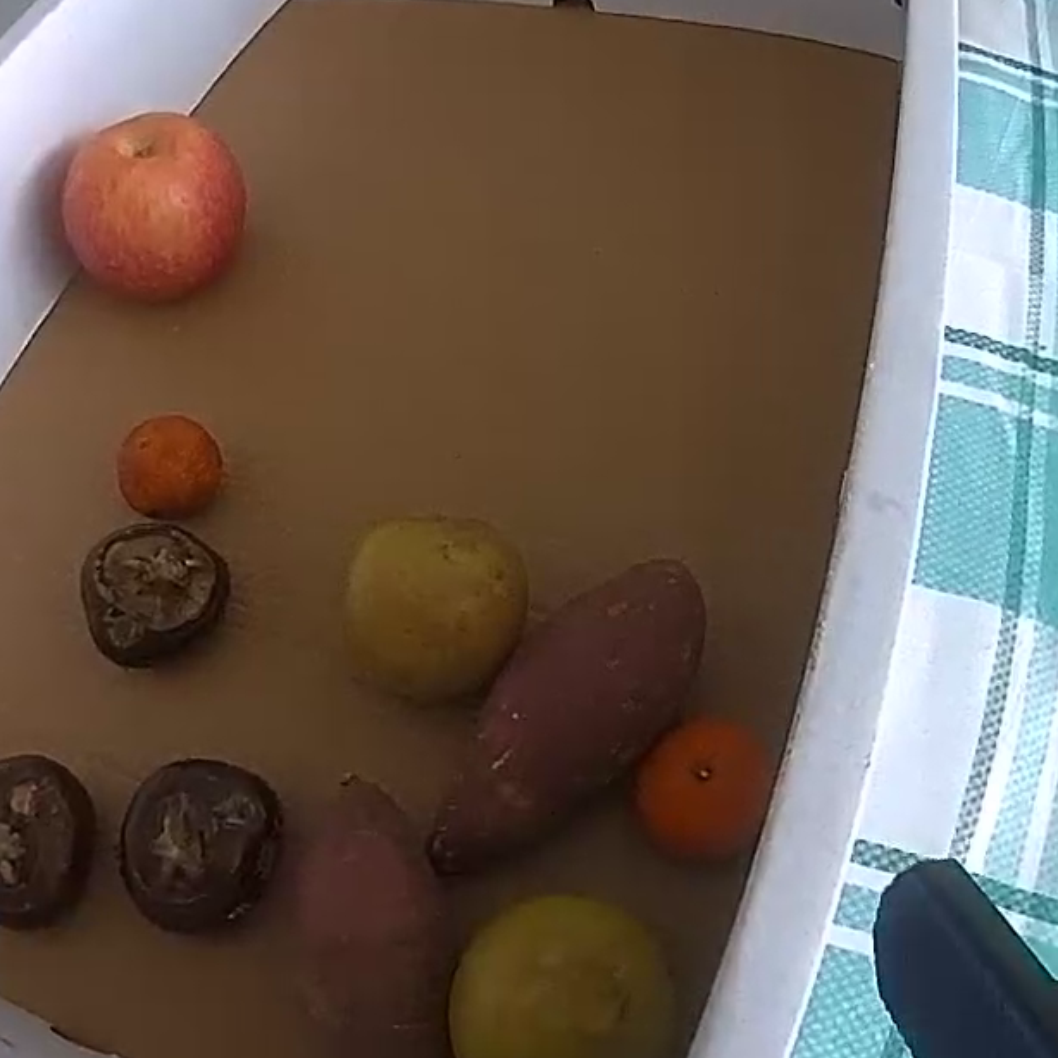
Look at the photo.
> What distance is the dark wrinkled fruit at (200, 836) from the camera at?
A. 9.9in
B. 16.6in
A.
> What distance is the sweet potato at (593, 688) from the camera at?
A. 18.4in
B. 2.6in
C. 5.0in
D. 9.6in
D.
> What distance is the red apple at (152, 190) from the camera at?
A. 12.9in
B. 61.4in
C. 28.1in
A.
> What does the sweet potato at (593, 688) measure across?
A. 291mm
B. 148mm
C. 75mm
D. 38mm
D.
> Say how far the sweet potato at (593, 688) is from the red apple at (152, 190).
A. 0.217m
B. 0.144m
A.
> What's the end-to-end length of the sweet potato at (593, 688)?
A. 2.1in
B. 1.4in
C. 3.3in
C.
